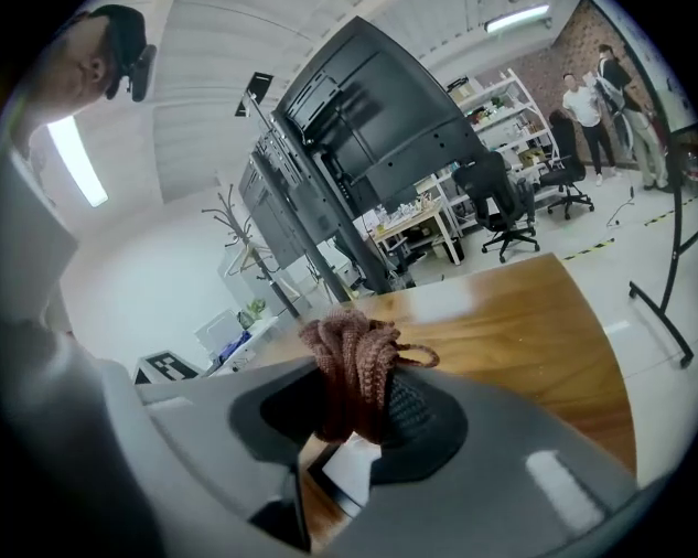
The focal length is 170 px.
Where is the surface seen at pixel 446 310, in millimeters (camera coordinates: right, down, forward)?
(189, 62, 295)

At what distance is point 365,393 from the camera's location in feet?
0.281

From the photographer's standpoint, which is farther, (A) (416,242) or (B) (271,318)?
(A) (416,242)

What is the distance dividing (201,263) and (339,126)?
2.422m

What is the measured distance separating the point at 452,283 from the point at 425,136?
39.9cm

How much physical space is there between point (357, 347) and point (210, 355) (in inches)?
50.75

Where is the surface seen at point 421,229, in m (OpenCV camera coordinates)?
(1.389, -0.936, 2.944)

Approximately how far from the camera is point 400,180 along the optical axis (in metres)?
0.427

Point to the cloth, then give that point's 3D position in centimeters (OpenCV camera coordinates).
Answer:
[354, 365], at (0.3, 5.1, 9.1)

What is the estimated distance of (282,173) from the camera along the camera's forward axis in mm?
580

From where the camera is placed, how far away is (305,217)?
2.292 feet

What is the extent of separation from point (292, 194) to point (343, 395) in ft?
2.554

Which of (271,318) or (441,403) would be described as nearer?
(441,403)

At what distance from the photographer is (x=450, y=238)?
189.3cm

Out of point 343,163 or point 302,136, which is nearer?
point 302,136

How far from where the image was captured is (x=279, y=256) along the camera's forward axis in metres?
1.015

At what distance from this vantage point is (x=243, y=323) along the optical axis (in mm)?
1450

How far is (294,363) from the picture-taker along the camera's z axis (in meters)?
0.084
